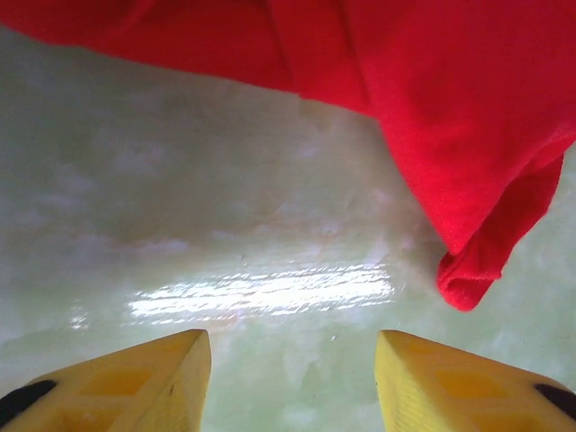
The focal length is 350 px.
L/R of the cloth @ (x=492, y=148) w.r.t. gripper:
right
remaining gripper advance to the cloth @ (x=492, y=148):
1.6 inches
